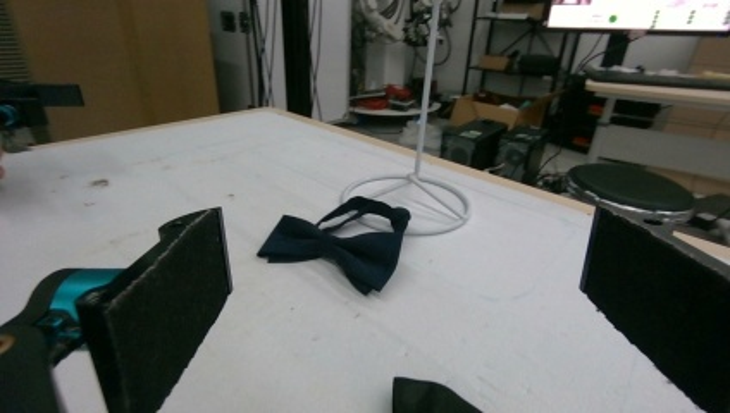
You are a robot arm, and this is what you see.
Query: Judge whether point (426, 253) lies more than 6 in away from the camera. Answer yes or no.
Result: Yes.
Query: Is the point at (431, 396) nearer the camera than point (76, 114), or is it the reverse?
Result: The point at (431, 396) is the nearer one.
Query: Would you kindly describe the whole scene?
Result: A large white table with a few marks on it fills most of the view, holding a dark bow tie and a stand with a round wire base. Black gripper jaws frame the left and right sides, and part of another dark item shows at the bottom edge. Behind the table are a brown panel, shelves, a round black stool and a lit screen.
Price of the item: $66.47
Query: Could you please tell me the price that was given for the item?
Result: It is $66.47.
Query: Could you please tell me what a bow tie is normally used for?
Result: It is worn around the neck as a formal accessory.
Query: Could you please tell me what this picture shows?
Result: A dark bow tie lies on a white table between the black jaws of a gripper, with a white wire stand behind it and a cluttered room in the background.
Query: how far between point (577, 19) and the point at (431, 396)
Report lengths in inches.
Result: Straight line: 67.1 in.
